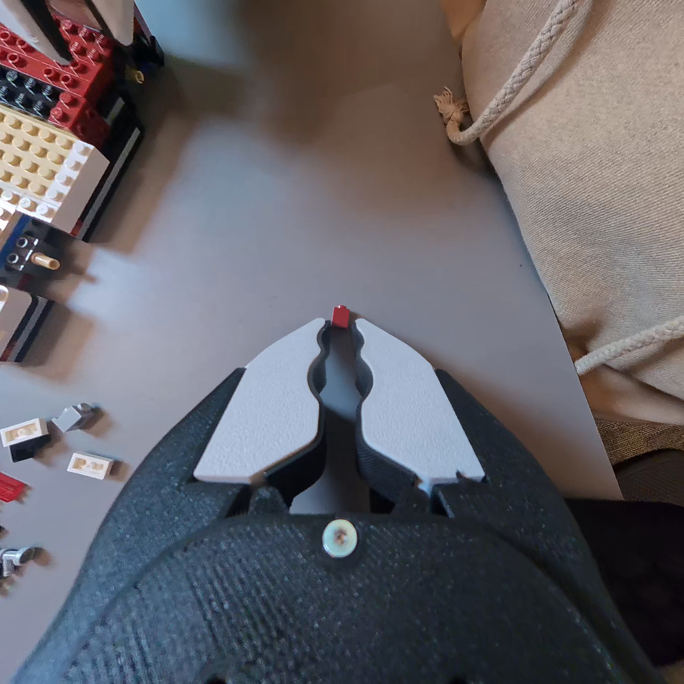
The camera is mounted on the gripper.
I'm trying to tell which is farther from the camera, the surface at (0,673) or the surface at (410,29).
surface at (410,29)

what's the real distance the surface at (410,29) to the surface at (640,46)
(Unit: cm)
13.0

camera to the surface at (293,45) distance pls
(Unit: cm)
16.4

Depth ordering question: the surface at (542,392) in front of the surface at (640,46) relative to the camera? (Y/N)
N.

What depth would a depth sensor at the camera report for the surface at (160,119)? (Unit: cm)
15.4

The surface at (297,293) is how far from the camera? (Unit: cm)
14.8

